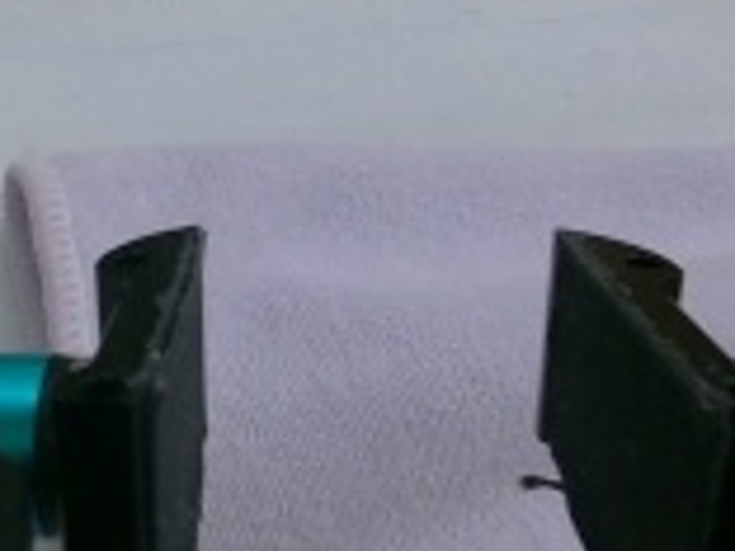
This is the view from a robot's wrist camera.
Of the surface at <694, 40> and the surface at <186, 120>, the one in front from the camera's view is the surface at <186, 120>.
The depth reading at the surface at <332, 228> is 21.1 centimeters.
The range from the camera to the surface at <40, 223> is 17.9 centimeters.
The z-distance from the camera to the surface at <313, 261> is 20.3 centimeters.
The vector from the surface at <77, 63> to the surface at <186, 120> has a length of 2.8 centimeters.
